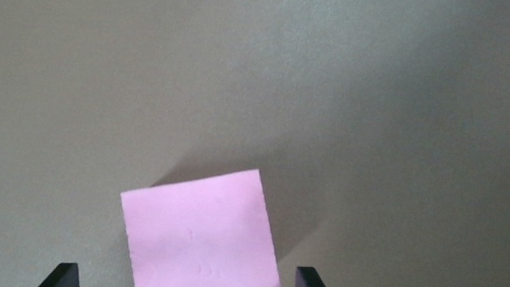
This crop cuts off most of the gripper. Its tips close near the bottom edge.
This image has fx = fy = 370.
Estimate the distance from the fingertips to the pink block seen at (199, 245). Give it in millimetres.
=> 19 mm
